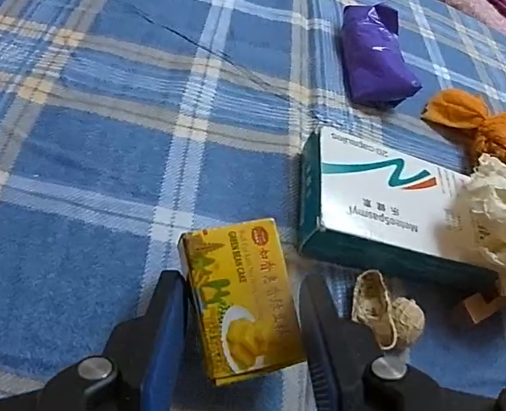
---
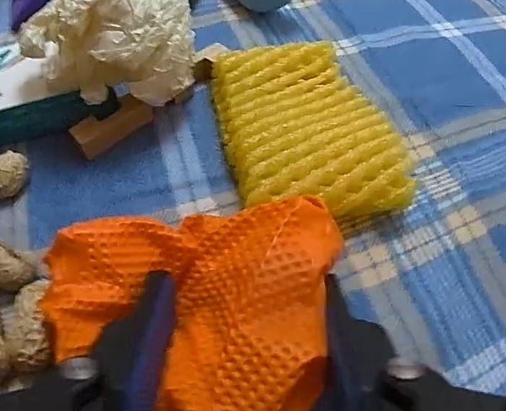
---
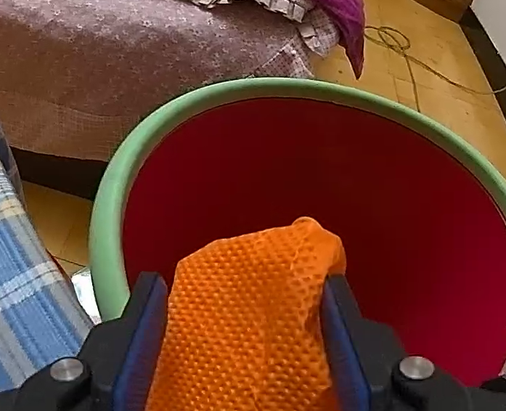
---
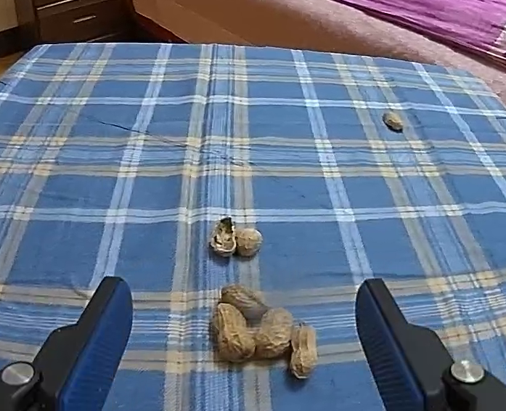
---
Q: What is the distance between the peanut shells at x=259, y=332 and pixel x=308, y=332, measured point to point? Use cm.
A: 2.5 centimeters
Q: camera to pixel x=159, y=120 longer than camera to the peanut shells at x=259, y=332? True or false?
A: true
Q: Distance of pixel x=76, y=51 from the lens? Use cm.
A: 46.8 centimeters
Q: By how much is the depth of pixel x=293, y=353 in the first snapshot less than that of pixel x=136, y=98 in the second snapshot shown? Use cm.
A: 5.3 centimeters
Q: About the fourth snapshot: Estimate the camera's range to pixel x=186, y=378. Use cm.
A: 20.5 centimeters
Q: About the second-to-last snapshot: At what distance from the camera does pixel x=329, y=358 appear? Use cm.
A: 10.6 centimeters
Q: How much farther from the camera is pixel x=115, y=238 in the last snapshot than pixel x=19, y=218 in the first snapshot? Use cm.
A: 13.5 centimeters
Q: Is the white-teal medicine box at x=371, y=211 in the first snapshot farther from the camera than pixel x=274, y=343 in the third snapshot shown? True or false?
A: true
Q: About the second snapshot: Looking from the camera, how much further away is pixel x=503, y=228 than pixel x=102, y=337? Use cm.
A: 5.6 centimeters
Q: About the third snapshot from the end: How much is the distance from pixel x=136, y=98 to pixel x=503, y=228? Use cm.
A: 14.7 centimeters
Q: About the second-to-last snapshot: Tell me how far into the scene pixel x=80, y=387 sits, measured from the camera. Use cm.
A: 7.3 centimeters
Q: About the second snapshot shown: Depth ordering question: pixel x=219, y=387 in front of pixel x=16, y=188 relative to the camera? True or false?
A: true
